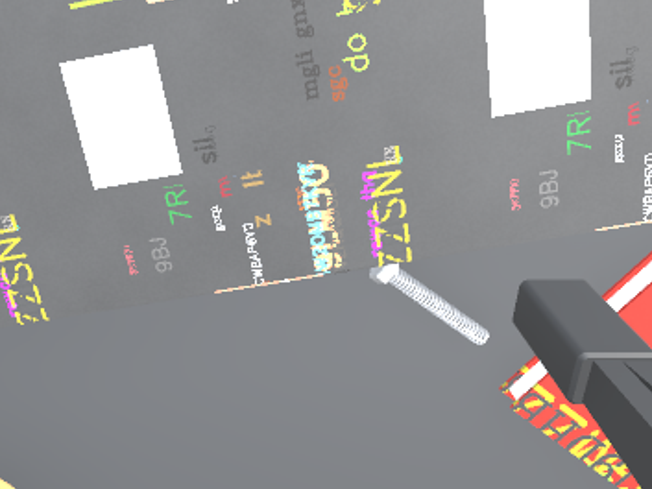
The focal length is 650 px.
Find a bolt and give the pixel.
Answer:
[429, 301]

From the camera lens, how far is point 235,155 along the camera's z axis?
14.2 cm

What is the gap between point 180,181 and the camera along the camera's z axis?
5.63 inches

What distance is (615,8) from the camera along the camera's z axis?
13.9cm

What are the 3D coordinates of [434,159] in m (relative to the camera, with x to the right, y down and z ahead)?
(0.023, -0.019, 0.148)

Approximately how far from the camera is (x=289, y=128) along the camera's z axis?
141 millimetres

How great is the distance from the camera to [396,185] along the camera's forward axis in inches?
5.89

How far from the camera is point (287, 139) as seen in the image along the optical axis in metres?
0.142

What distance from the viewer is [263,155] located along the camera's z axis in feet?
0.469

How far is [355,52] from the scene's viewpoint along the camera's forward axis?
13.6 centimetres

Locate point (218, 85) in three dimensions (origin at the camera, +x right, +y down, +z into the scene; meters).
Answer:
(-0.023, -0.034, 0.135)
